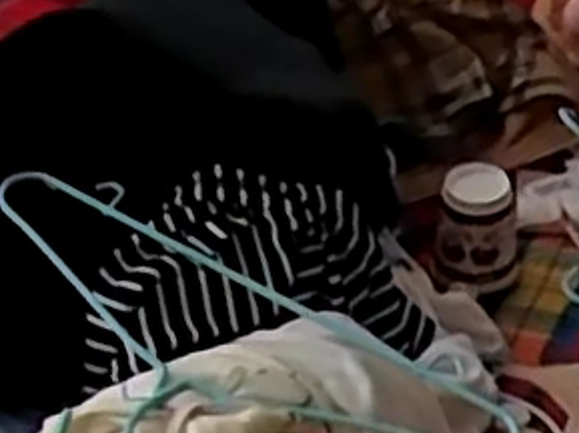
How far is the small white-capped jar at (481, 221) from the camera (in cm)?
118.4
